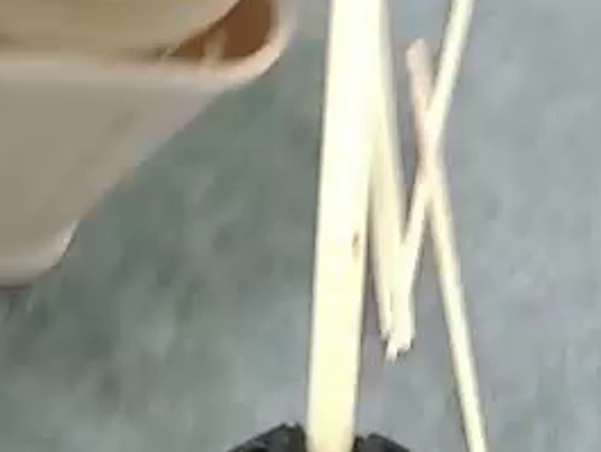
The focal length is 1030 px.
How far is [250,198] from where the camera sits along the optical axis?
356 mm

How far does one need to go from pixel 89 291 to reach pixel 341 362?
0.198m

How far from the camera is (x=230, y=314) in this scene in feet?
1.111

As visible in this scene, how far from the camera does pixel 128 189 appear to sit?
1.110ft

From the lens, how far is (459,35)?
1.386 feet

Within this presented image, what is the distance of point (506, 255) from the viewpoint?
397 mm

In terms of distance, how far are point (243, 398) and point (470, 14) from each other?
0.194 metres

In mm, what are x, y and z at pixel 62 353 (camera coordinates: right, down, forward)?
(-70, 38, 310)

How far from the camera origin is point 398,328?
35.9 centimetres

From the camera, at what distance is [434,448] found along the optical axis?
1.157 ft

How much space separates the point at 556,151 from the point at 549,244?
4.3cm

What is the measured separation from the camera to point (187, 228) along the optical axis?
0.342 m

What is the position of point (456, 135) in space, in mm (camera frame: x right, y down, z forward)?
(62, -36, 405)

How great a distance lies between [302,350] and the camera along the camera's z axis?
346 millimetres

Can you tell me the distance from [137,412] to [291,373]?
5.4 centimetres

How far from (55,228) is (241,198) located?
0.288ft

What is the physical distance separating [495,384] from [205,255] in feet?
0.388

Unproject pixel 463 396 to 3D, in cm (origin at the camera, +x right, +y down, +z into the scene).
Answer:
(5.8, 6.1, 36.2)
